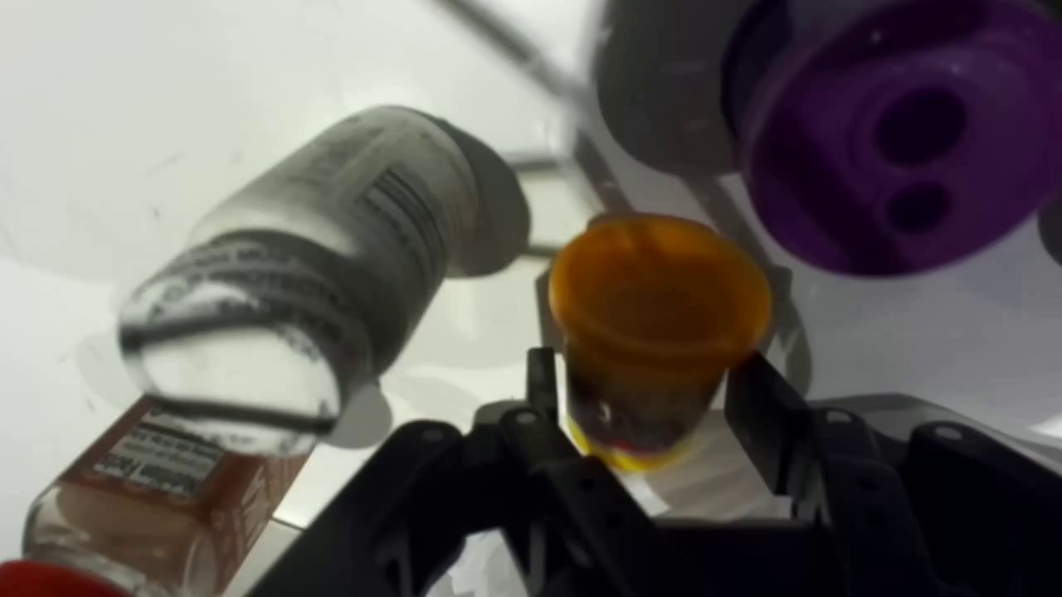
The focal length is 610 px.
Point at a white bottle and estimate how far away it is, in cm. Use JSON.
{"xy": [270, 322], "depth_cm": 9.2}
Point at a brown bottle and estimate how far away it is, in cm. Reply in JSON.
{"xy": [149, 519], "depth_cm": 14.8}
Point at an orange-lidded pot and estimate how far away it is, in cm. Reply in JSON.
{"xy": [658, 287], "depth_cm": 14.8}
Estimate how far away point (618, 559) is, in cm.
7.8
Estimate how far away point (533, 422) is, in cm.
12.2
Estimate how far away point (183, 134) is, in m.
0.174
